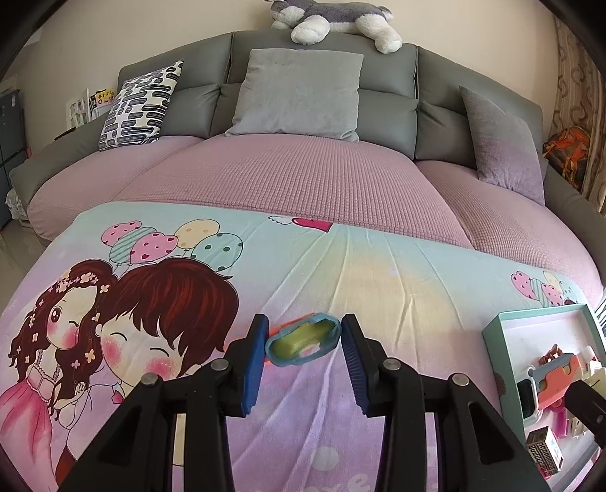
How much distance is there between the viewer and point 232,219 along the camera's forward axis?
0.304 metres

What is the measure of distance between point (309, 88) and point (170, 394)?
77.6 cm

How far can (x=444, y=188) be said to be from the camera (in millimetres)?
559

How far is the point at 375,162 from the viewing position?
532mm

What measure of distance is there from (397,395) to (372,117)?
2.787ft

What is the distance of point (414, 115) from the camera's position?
0.735 meters

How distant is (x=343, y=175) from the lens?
44.1cm

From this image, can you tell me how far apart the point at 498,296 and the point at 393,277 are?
0.157m

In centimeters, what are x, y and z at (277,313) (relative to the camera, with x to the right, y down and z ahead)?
(-2.2, 5.8, 19.5)

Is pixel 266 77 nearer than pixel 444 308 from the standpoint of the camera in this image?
No

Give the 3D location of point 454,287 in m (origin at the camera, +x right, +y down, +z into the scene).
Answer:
(0.175, 0.045, 0.228)

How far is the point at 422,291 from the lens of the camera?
0.223 meters

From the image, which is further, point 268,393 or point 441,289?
point 441,289

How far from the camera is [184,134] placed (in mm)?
821

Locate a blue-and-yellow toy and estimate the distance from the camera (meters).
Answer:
(303, 339), 0.101 meters

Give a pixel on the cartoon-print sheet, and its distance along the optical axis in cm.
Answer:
(381, 272), 24.0 cm

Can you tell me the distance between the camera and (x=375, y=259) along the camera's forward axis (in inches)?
10.10

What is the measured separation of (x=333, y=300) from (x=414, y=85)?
0.987m

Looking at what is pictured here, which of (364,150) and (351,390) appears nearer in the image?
(351,390)
